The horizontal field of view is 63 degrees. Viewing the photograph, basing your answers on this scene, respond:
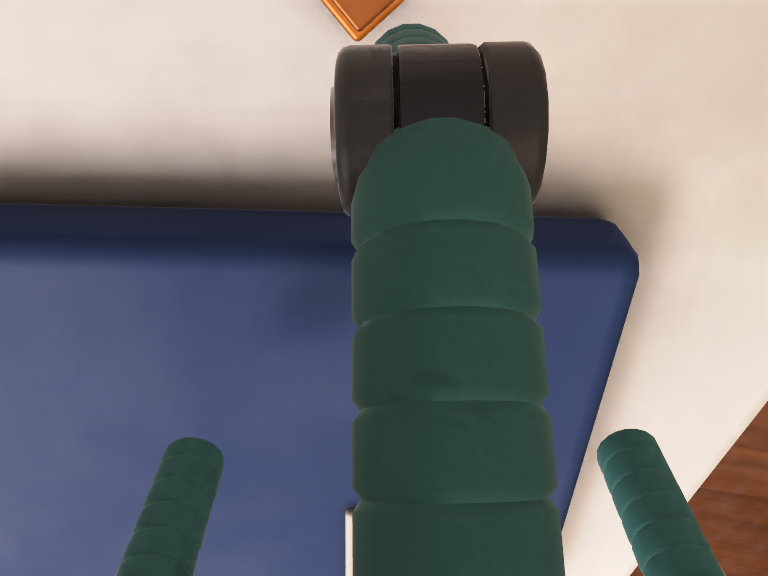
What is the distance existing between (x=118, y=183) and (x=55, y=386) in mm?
62

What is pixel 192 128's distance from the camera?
6.63 inches

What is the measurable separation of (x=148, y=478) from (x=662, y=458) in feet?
0.513

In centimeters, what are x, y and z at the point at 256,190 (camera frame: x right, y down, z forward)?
(-3.7, -2.8, 17.9)

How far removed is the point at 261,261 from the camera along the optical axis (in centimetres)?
16.0

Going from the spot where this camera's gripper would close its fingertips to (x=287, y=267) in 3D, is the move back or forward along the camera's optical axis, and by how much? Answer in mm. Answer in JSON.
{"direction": "forward", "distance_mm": 30}

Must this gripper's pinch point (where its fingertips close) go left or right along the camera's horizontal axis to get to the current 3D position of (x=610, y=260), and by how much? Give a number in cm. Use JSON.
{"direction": "right", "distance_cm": 5.4}

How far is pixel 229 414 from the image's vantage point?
188 mm

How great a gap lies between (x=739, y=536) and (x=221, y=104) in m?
1.709

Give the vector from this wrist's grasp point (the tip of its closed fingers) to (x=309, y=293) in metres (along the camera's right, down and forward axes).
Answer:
(-0.025, -0.012, 0.034)

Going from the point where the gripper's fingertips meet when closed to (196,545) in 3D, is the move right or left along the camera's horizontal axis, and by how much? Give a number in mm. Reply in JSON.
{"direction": "left", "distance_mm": 43}

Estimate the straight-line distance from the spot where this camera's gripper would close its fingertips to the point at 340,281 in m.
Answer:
0.039

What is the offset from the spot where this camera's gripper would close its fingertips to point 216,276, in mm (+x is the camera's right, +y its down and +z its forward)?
(-49, -16, 31)

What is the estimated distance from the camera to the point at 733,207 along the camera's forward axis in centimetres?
18.3

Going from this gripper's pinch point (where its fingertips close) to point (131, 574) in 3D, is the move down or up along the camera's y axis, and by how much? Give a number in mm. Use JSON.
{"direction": "down", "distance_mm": 39}

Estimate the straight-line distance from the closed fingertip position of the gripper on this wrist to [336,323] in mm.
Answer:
44

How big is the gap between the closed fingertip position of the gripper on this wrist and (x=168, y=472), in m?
0.058

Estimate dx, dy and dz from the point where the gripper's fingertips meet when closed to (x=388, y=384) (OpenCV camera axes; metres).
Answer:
(-0.005, -0.007, -0.091)

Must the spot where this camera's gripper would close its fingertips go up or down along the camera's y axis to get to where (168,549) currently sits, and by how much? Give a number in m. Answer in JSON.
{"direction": "down", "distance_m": 0.037}

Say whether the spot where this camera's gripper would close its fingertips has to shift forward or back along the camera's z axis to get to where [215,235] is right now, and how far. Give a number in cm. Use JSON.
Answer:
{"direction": "forward", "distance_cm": 3.2}
